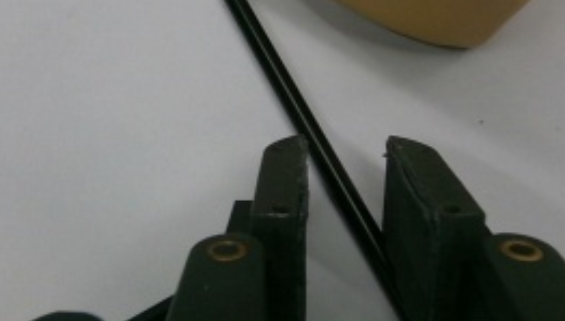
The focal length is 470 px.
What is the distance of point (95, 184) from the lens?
0.12 m

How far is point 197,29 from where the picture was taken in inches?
5.23

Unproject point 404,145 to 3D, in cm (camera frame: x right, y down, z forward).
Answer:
(2.4, -0.3, 9.3)

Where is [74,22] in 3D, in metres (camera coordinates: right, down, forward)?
(-0.060, -0.040, 0.136)

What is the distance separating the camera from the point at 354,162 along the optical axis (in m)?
0.12

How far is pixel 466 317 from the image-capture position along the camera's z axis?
0.07 m

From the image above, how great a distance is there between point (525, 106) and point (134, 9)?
11.2cm

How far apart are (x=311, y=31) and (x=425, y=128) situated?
42mm

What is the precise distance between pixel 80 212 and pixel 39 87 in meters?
0.04

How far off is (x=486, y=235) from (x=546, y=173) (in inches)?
2.11

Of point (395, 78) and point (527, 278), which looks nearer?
point (527, 278)

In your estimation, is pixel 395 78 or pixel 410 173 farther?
pixel 395 78

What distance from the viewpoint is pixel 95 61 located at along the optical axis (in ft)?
0.43

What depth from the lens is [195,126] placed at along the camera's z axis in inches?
4.79

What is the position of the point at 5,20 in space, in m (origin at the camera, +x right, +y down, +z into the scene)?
(-0.080, -0.041, 0.138)

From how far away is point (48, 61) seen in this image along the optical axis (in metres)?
0.13

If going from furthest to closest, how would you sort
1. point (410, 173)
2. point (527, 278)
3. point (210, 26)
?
point (210, 26) → point (410, 173) → point (527, 278)

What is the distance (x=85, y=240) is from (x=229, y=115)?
0.05m

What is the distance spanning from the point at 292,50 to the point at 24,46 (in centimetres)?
7.5

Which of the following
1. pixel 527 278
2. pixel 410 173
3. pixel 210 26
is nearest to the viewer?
pixel 527 278

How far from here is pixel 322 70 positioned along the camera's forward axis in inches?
4.96

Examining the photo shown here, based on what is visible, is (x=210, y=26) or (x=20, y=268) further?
(x=210, y=26)

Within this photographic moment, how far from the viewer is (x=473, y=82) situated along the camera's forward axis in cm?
12.2
